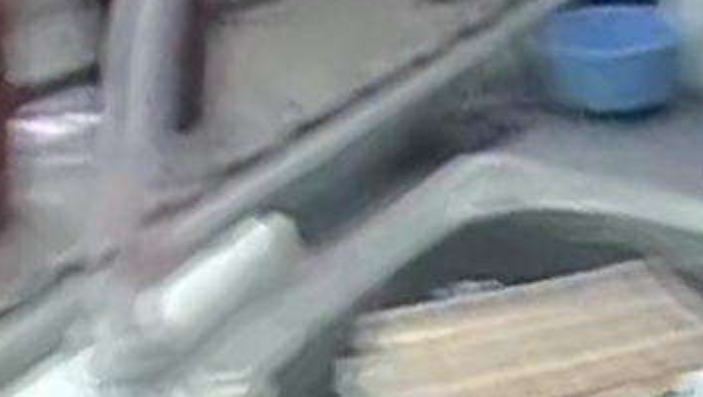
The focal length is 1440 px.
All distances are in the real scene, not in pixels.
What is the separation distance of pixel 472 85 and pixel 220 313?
26.4 cm

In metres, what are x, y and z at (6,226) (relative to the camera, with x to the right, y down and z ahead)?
(-0.197, 0.016, 0.850)

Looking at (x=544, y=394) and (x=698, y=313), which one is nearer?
(x=544, y=394)

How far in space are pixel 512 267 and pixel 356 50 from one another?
0.867 ft

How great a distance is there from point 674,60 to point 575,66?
0.081 metres

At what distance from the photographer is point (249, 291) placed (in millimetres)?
881

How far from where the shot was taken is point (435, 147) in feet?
3.341

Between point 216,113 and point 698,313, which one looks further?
point 216,113

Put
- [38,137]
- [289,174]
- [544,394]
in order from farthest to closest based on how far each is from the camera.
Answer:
1. [289,174]
2. [38,137]
3. [544,394]

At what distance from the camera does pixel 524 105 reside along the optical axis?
3.468 ft

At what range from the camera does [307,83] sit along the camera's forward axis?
1.127m

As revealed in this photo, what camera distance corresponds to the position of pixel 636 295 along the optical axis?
35.28 inches

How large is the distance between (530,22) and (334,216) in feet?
0.721

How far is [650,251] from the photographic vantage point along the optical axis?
0.962 meters

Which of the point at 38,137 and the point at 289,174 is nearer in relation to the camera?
the point at 38,137

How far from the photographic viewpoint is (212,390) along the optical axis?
2.136ft

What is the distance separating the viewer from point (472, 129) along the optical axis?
1028mm

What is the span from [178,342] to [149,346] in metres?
0.015

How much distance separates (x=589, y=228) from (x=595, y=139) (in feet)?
0.409

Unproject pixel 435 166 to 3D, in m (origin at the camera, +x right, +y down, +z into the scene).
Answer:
(0.059, -0.022, 1.021)

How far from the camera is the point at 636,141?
3.521ft

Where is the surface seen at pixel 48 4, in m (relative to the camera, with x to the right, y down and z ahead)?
(-0.253, -0.163, 1.235)

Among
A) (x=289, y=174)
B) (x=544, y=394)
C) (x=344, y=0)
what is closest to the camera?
(x=544, y=394)
